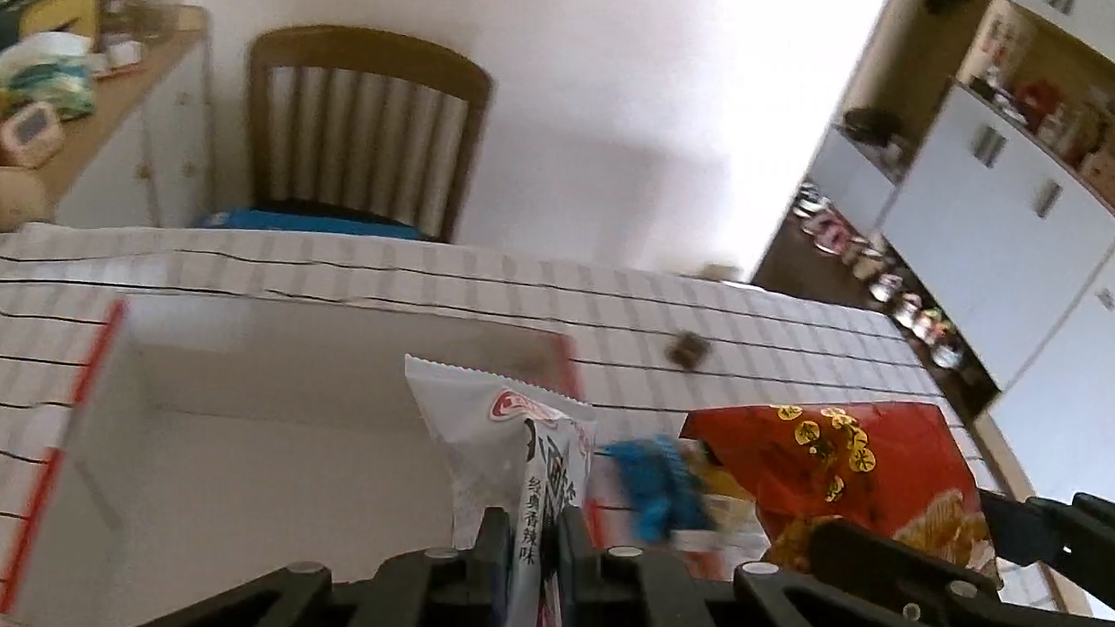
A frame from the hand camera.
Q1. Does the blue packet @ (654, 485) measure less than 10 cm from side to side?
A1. Yes.

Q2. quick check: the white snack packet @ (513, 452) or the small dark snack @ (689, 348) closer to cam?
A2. white snack packet

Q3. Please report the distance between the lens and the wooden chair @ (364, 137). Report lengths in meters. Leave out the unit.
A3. 1.019

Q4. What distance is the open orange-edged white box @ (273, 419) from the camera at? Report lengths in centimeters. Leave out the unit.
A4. 38.1

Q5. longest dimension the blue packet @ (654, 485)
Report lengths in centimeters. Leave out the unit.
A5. 6.8

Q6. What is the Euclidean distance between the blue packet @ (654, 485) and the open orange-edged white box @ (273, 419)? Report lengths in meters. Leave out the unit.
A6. 0.253

